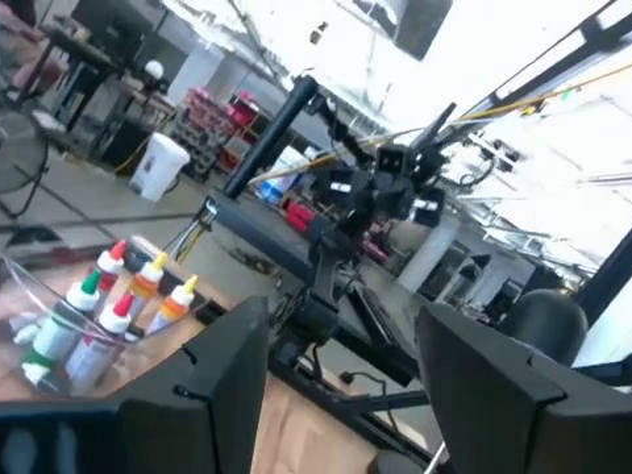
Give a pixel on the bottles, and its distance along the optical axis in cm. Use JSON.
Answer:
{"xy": [91, 353], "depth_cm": 42.1}

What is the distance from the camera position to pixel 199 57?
14.681ft

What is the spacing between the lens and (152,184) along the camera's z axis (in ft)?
12.735

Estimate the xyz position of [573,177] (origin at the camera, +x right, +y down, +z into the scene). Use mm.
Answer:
(2693, -626, 4492)

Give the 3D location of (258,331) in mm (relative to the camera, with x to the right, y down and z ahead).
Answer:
(-12, 19, 85)

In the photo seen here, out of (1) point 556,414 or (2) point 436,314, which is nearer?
(1) point 556,414

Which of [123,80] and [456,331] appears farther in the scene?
[123,80]

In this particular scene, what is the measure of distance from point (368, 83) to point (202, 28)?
1.874 metres

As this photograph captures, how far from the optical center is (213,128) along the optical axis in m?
4.209

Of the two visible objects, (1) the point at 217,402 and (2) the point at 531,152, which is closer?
(1) the point at 217,402

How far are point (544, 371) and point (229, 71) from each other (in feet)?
16.013

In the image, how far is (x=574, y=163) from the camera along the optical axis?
14.693 ft

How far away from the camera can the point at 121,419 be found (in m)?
0.034

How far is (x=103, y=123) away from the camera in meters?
3.714

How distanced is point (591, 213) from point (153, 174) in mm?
4414

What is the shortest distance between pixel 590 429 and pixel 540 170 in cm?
508.4

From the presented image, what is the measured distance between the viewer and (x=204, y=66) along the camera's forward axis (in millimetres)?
4481

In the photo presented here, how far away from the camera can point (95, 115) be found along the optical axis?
3.689 m
